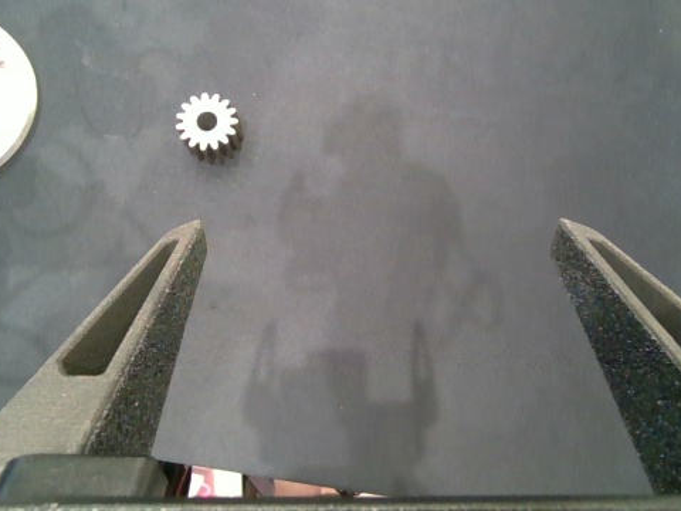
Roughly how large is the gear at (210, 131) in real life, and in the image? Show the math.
Actual size: about 4.6 cm
Edge pixels: (197, 96), (221, 160)
Apparent size = sqrt((221 - 197)^2 + (160 - 96)^2) = 68 px
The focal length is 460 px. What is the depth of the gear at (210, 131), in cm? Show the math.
Depth = focal length * actual size / apparent size = 460 * 4.6 / 68 = 31.1 cm
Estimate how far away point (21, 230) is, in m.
0.326
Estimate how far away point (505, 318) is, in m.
0.332
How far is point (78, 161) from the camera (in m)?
0.336
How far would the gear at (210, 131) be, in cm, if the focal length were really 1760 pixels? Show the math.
Depth = focal length * actual size / apparent size = 1760 * 4.6 / 68 = 119.1 cm
